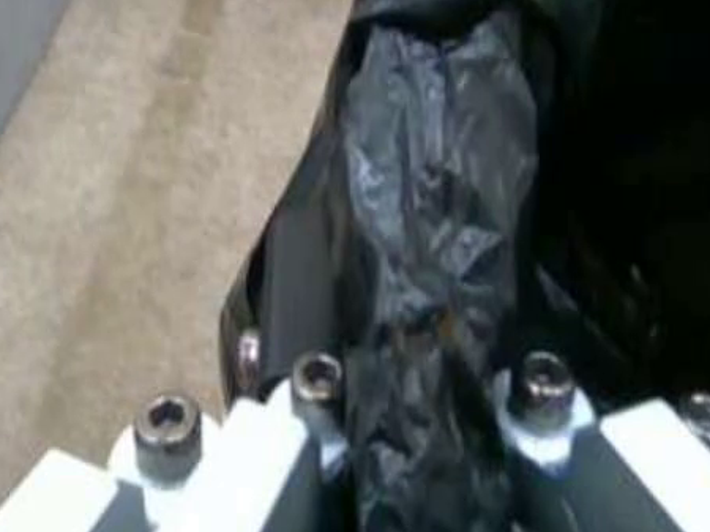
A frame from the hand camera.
- Which of the spot at pixel (30, 168) and the bunched black bag located at (439, 261) is at the front, depth-wise?
= bunched black bag located at (439, 261)
- How far away does the spot at pixel (74, 363) sit from the point where this was shot? Use meters. Just the number.
= 0.556
- Which has the larger depth value, the spot at pixel (376, 445) or the spot at pixel (112, 359)?
= spot at pixel (112, 359)
- What's the depth of the spot at pixel (174, 291) in this frame? Use meters. Just the number.
= 0.606
- Next, the distance between the spot at pixel (74, 363) and the bunched black bag located at (439, 261). Use meters. Just the number.
= 0.501
- The spot at pixel (127, 262) and the spot at pixel (174, 291): distance? Use meters. Just the number.
= 0.046
